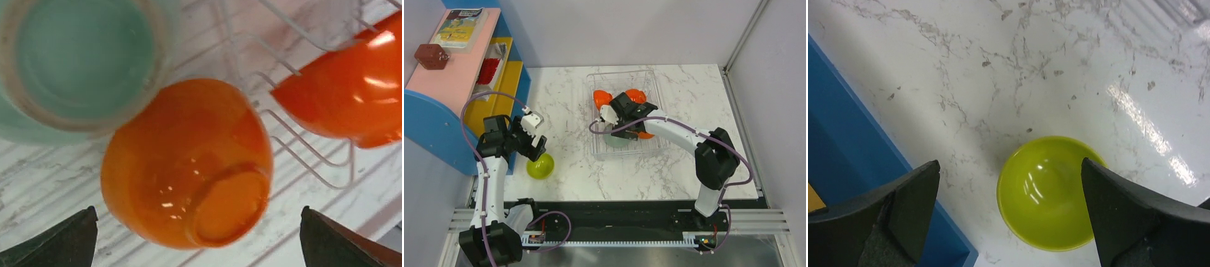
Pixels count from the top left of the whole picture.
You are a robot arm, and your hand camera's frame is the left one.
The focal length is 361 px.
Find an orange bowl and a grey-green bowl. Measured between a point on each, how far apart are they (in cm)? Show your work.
Orange bowl: at (185, 162), depth ≈ 18.8 cm
Grey-green bowl: at (79, 40), depth ≈ 10.8 cm
Offset across the image ≈ 4.6 cm
Depth offset = 18.8 - 10.8 = 8.0 cm
Distance = sqrt(offset across the image^2 + depth offset^2) = sqrt(4.6^2 + 8.0^2) = 9.2 cm
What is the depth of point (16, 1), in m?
0.094
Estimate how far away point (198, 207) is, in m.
0.188
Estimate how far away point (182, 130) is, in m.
0.193
